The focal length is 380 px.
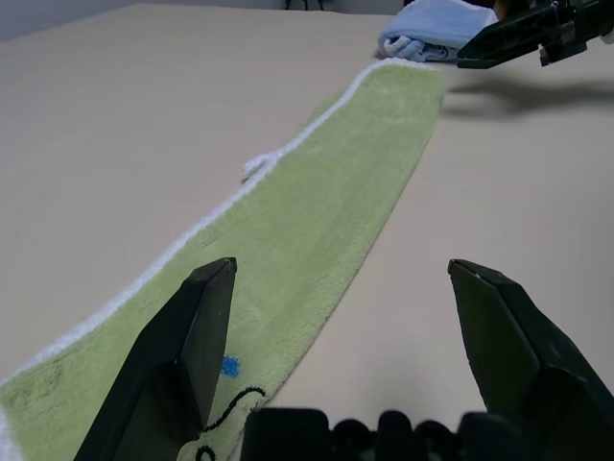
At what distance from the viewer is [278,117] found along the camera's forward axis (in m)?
0.41

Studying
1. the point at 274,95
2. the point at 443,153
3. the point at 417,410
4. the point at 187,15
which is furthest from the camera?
the point at 187,15

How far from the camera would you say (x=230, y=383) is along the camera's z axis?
0.18 m

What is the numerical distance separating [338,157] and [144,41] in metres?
0.59

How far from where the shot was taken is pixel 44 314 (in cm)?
23.3

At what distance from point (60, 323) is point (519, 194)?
1.064 feet

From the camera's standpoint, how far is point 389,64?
1.523 feet

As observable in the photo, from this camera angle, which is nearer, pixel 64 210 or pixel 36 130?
pixel 64 210

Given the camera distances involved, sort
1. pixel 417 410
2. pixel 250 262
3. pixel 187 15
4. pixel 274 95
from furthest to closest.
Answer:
pixel 187 15 > pixel 274 95 > pixel 250 262 > pixel 417 410

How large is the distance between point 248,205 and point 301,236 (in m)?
0.06

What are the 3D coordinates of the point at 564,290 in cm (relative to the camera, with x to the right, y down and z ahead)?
(15.0, 3.1, 21.7)

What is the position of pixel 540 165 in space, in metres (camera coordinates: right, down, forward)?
(0.194, -0.059, 0.307)

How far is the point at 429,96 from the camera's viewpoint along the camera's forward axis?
421mm

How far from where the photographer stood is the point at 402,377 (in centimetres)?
18.7

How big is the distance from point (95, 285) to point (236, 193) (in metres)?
0.12

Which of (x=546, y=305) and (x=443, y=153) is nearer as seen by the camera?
(x=546, y=305)

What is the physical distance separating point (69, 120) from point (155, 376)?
0.49 metres

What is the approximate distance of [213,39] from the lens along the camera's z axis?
2.204ft

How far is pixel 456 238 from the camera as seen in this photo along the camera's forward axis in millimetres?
254

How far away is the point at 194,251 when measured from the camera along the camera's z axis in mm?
257

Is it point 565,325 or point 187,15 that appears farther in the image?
point 187,15

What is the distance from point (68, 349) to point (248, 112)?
12.00 inches

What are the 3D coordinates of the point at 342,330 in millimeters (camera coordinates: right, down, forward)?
(21, 52, 209)
